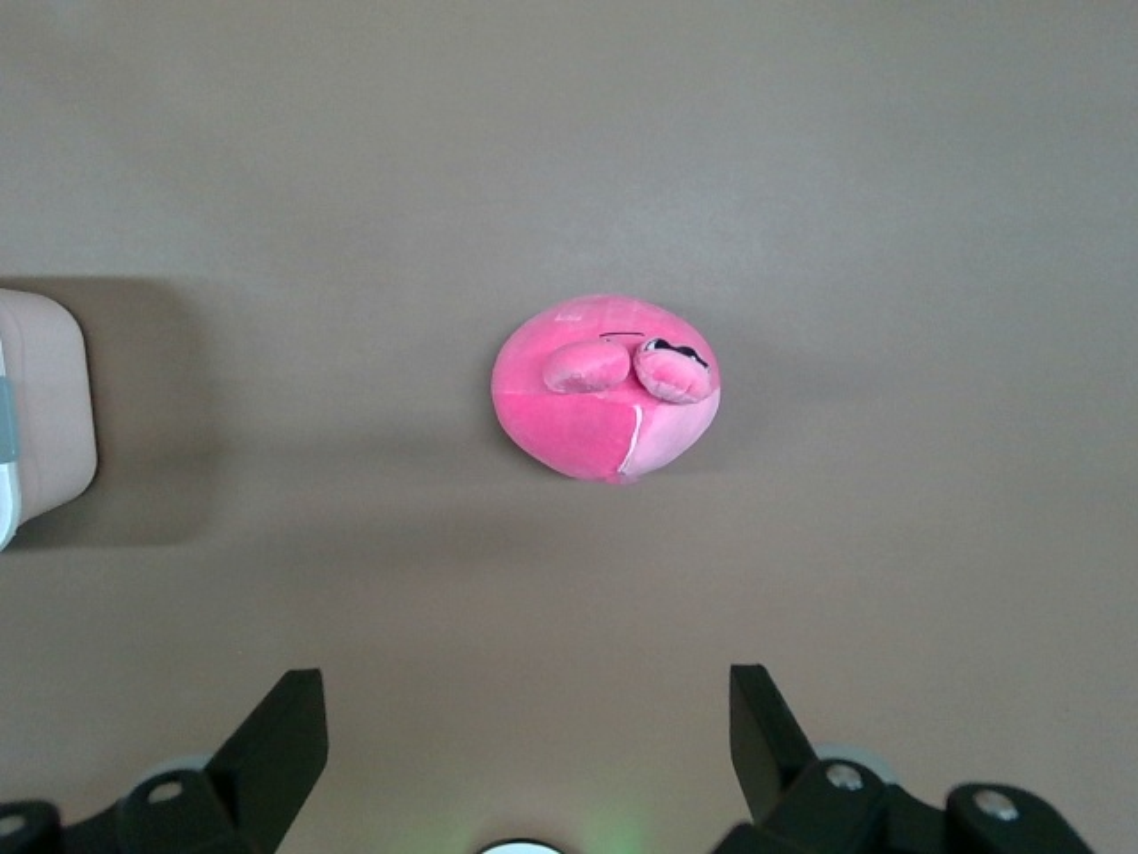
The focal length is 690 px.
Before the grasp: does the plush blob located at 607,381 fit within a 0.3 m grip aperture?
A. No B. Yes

B.

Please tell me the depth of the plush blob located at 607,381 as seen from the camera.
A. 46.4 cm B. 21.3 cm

A.

